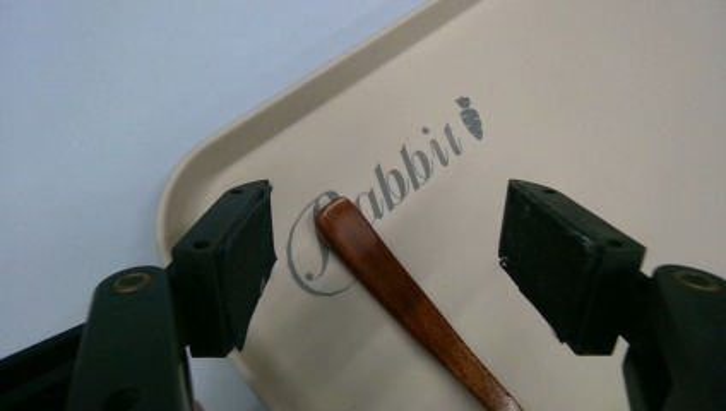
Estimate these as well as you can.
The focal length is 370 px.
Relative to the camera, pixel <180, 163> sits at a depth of 4.8in.
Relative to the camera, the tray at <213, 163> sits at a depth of 5.1in.
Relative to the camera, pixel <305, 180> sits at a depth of 5.4in.
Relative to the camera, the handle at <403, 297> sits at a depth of 5.1in.
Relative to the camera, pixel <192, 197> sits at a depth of 5.0in.
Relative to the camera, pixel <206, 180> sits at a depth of 5.1in.
